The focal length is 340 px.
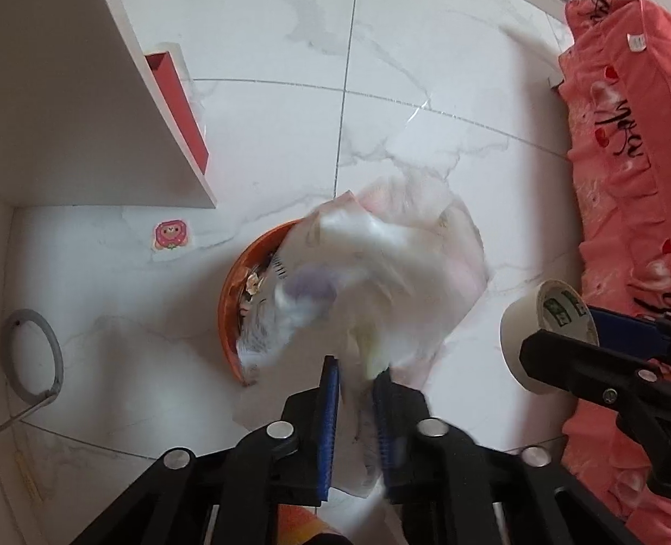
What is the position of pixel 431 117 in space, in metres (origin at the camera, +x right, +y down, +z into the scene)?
(0.211, -0.351, 0.670)

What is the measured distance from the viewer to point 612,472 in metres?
0.42

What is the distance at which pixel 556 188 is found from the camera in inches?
28.40

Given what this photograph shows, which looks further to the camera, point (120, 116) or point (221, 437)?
point (221, 437)

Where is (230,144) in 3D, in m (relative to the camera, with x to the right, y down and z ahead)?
(-0.204, -0.246, 0.589)

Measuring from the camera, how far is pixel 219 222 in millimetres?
573

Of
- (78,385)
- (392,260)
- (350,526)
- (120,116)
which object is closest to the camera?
(392,260)

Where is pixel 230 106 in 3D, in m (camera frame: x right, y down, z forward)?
(-0.215, -0.336, 0.595)

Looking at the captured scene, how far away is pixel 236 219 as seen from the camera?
1.900 ft

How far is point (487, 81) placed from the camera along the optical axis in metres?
0.72

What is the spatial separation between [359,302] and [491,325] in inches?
24.70

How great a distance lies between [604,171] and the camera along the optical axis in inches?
21.90

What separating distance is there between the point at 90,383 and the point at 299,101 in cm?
70.2

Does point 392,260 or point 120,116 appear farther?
point 120,116

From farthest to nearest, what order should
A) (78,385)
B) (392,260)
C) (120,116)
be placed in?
(78,385)
(120,116)
(392,260)

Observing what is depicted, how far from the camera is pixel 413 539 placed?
1.464 ft

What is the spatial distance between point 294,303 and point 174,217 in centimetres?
52.8

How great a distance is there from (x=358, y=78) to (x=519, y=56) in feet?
1.91

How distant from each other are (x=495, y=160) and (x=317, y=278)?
0.73 metres

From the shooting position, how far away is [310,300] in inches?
4.93

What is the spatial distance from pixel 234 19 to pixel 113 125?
59.0 cm

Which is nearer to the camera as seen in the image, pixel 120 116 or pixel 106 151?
pixel 120 116

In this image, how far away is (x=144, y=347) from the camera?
52.8cm
